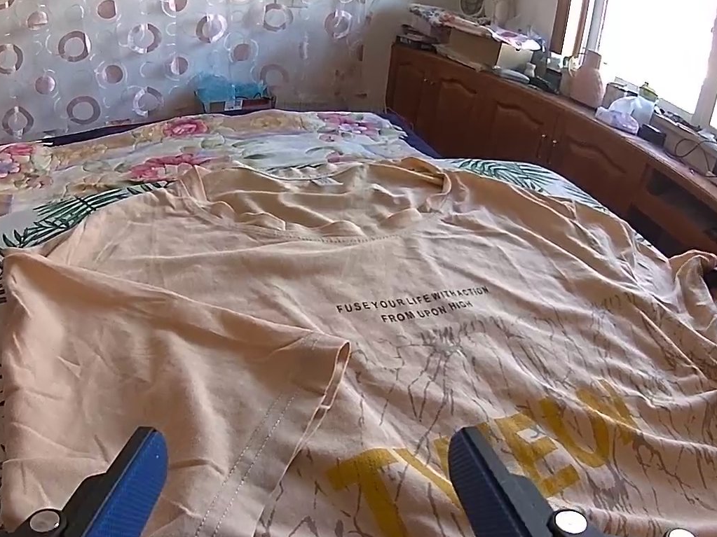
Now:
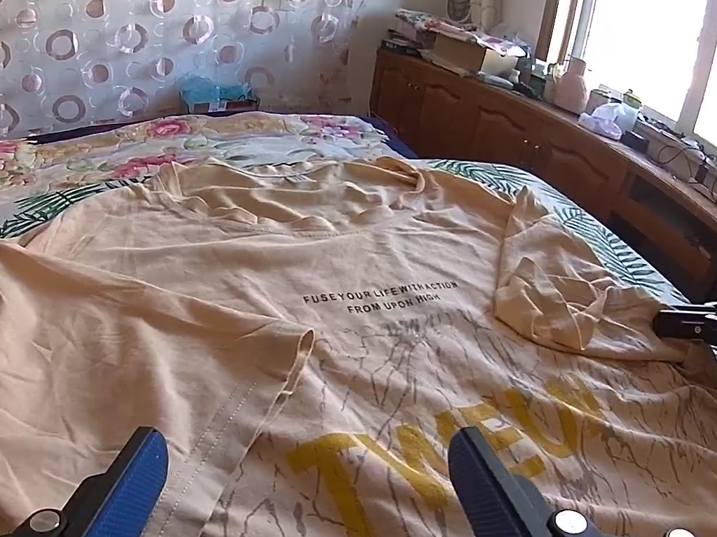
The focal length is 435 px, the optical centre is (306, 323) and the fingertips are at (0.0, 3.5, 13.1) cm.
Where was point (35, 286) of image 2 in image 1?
[59, 298]
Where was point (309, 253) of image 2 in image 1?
[339, 259]
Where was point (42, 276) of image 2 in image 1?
[66, 287]
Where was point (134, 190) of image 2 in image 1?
[158, 196]
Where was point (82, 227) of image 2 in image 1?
[105, 235]
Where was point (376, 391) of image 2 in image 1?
[413, 403]
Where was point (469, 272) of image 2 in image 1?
[499, 276]
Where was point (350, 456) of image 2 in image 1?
[391, 473]
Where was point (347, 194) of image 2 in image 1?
[375, 198]
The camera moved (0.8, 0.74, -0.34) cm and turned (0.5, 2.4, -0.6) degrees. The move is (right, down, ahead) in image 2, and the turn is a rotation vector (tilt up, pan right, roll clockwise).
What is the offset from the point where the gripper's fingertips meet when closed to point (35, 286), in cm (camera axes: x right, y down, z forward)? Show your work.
Match in image 1: (59, 298)
Lens distortion: too large to triangulate
Depth by eye: about 20.3 cm
Right of the camera: about -14.8 cm
Down from the camera: about -2.1 cm
Offset = (right, down, depth) - fingertips = (-14.8, -2.1, 20.3) - (0.0, 3.5, 13.1) = (-14.8, -5.6, 7.2) cm
Is that point where the fingertips would close? no
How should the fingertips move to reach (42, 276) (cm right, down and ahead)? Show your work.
Match in image 1: (66, 287)
Lens distortion: too large to triangulate
Depth by eye: about 20.6 cm
Right of the camera: about -14.5 cm
Down from the camera: about -2.6 cm
Offset = (right, down, depth) - fingertips = (-14.5, -2.6, 20.6) - (0.0, 3.5, 13.1) = (-14.5, -6.1, 7.5) cm
Is that point where the fingertips would close? no
